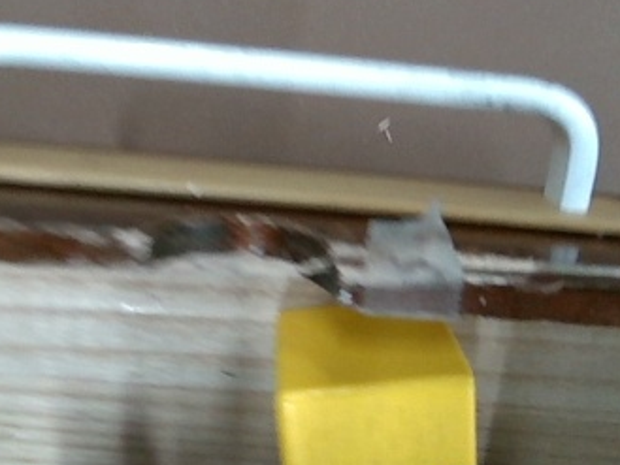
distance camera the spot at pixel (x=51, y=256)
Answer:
Approximately 0.141 m.
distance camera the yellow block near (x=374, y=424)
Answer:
Approximately 0.166 m.
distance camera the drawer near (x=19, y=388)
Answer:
Approximately 0.224 m.
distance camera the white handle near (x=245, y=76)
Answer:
Approximately 0.167 m.
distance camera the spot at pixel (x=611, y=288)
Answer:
Approximately 0.150 m.
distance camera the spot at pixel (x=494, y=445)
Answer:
Approximately 0.241 m.
